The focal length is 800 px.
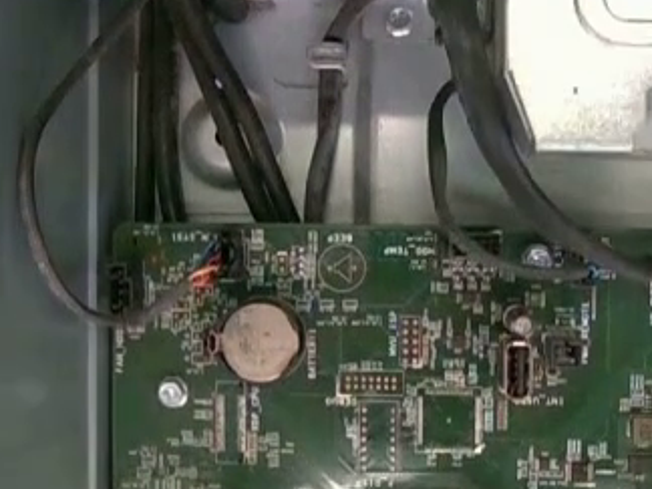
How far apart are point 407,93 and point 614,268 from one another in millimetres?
78

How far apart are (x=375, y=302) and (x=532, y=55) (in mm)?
98

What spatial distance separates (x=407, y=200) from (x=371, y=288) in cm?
2.9

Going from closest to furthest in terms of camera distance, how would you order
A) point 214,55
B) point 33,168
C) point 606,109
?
point 606,109, point 33,168, point 214,55

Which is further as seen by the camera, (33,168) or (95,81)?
(95,81)

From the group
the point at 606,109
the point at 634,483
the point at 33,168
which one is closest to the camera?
the point at 606,109

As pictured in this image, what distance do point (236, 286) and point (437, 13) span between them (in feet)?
0.319

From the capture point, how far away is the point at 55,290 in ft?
0.590

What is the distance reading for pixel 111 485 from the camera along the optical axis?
0.712ft

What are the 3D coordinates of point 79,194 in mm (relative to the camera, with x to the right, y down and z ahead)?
(-59, -12, 202)

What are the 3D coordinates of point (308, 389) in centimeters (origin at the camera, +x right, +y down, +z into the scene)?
(-0.4, 3.8, 20.9)

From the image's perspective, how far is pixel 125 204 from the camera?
0.735 feet

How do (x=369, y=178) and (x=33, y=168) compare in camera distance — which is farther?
(x=369, y=178)

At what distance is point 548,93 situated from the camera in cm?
12.2

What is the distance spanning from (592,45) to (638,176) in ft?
0.333

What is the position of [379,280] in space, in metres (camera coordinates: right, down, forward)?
(0.014, 0.009, 0.207)

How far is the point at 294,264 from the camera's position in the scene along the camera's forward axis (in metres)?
0.210

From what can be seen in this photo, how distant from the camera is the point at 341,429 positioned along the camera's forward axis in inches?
8.19

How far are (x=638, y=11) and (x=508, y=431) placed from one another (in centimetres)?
11.8

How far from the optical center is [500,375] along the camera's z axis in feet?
0.665

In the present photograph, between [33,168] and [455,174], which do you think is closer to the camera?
[33,168]

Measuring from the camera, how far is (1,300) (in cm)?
16.7

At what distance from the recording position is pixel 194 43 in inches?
8.61
